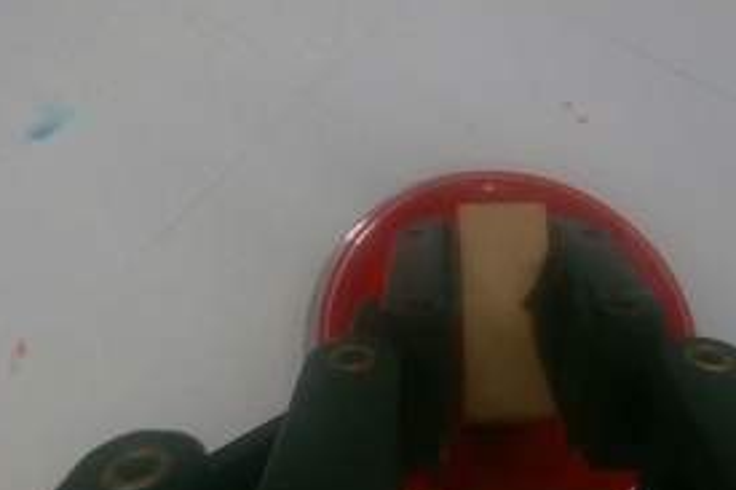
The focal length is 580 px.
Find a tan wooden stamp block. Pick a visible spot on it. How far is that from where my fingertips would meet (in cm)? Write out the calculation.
Where the fingertips would meet: at (494, 285), depth ≈ 11.2 cm
Tan wooden stamp block: at (501, 314), depth ≈ 9.1 cm
Forward = object depth - fingertip depth = 9.1 - 11.2 = -2.1 cm
Right of the fingertips ≈ -0.1 cm
Down from the fingertips ≈ 0.3 cm
Straight-line distance = sqrt(forward^2 + right^2 + down^2) = sqrt((-2.1)^2 + (-0.1)^2 + 0.3^2) = 2.1 cm
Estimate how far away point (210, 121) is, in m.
0.152
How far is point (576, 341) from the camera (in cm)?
7.8
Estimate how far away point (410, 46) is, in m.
0.170
